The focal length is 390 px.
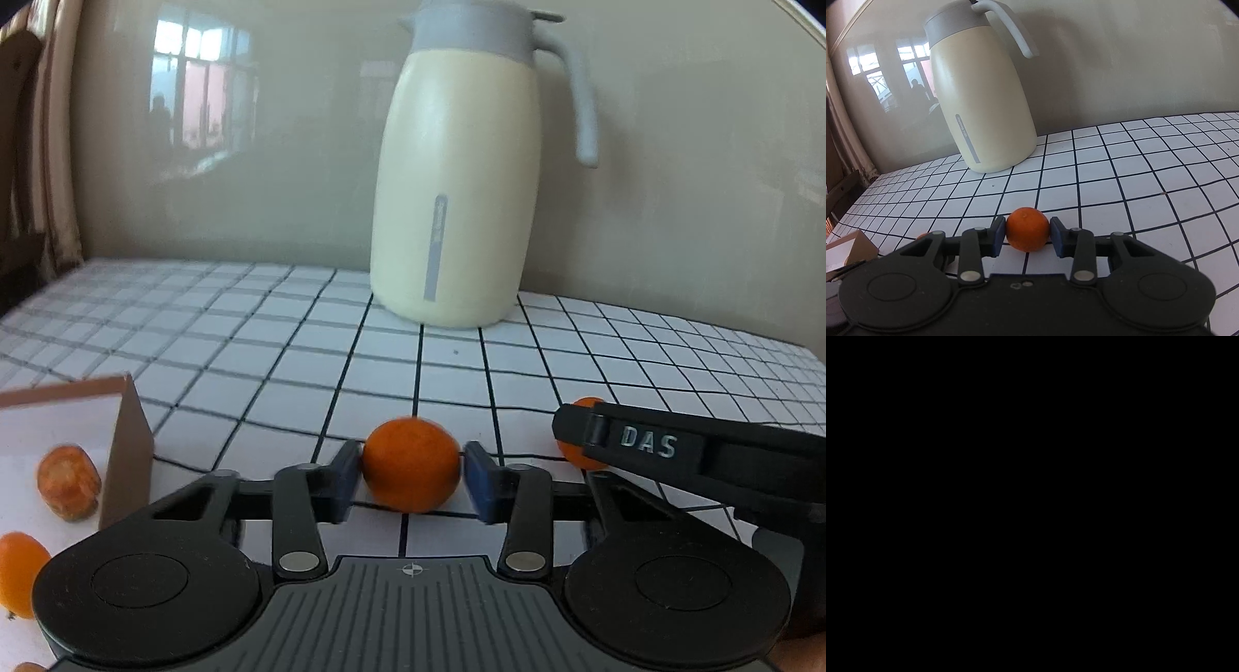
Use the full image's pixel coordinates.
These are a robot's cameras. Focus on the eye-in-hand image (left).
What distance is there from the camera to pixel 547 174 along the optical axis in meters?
0.358

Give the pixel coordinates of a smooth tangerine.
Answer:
[18,574]

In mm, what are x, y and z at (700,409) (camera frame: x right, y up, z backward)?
(226, -42, -240)

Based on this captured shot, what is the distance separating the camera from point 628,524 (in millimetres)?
66

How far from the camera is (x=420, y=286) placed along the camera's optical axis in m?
0.284

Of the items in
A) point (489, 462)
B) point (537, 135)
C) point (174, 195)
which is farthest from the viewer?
point (174, 195)

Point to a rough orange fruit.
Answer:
(69,489)

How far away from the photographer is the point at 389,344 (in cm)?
27.7

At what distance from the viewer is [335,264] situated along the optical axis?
424 millimetres

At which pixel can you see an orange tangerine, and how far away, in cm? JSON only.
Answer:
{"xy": [411, 464], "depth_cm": 13.0}

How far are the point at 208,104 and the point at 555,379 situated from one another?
46.2 cm

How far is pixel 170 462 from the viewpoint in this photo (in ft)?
0.530

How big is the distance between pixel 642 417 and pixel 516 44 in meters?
0.263

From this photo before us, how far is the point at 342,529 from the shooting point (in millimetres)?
149

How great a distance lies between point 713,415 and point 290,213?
45.9cm

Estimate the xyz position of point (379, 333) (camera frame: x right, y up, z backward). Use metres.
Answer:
(-0.025, 0.018, -0.290)

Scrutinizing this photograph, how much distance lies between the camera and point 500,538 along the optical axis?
0.495ft

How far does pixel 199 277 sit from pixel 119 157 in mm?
255

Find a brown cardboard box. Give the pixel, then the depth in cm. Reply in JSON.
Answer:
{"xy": [127, 450], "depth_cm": 12.5}

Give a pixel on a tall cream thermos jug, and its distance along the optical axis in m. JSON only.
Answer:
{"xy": [455, 207], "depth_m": 0.251}

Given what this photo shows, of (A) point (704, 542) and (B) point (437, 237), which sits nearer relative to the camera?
(A) point (704, 542)

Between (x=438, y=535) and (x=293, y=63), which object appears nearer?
(x=438, y=535)
